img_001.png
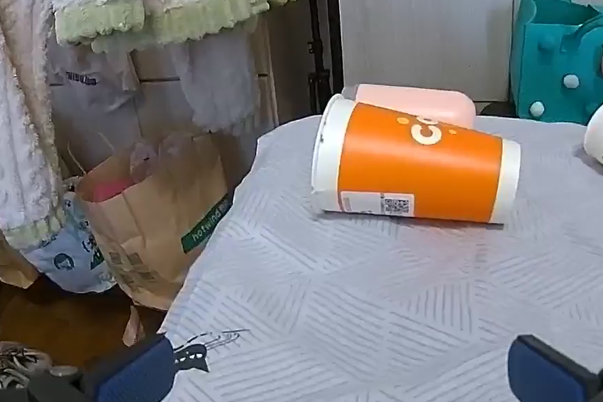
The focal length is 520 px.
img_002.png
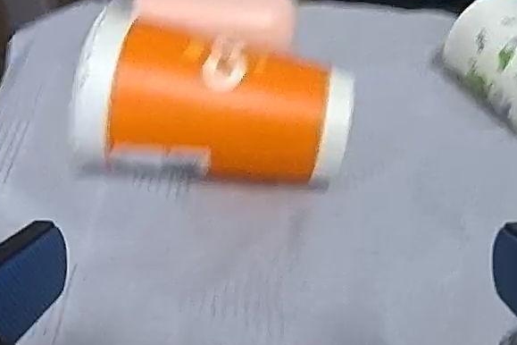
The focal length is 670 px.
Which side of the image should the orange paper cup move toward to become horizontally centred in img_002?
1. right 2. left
1
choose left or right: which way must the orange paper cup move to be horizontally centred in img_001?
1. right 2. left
2
